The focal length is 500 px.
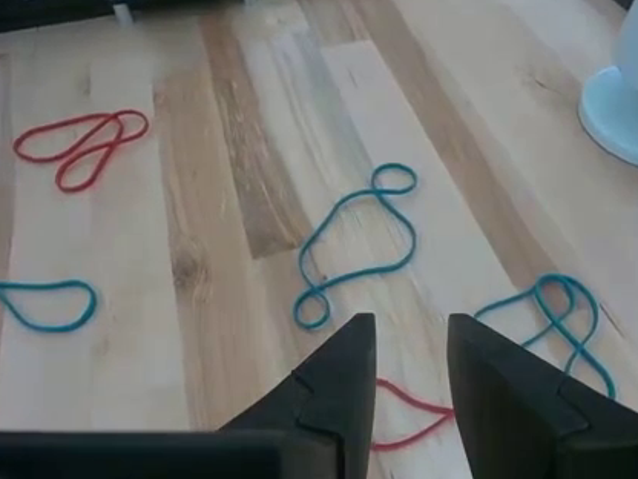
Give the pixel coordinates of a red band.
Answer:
(402, 413)

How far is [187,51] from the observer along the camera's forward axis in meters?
0.41

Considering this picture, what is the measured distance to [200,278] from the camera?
27.9 cm

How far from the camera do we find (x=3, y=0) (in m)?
0.42

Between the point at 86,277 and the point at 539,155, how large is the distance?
0.28 m

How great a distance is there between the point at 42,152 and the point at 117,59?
4.20 inches

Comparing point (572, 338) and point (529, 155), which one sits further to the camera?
point (529, 155)

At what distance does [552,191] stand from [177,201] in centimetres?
23.2

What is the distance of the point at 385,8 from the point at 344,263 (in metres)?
0.27

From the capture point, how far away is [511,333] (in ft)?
0.80

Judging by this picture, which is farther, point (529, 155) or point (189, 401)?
point (529, 155)

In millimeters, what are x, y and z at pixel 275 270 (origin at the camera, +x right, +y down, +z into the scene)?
(-23, 17, 278)

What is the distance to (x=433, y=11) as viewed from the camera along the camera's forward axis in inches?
16.64

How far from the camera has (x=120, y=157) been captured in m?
0.34

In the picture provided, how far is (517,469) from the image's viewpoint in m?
0.07

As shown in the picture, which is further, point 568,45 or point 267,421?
point 568,45

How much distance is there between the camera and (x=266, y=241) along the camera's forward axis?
0.29 metres

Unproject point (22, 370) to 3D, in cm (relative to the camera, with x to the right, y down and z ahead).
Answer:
(-14.5, 6.4, 25.5)
